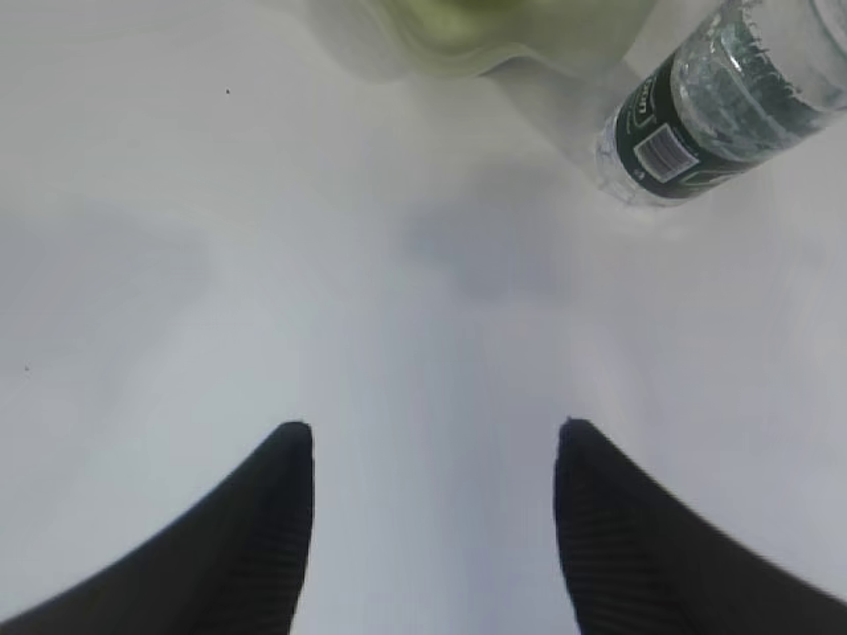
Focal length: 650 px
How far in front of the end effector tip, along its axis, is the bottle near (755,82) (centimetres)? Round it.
approx. 14 cm
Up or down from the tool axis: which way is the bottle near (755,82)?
up
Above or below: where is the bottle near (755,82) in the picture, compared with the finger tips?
above
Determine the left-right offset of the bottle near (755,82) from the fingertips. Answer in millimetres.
110 mm right
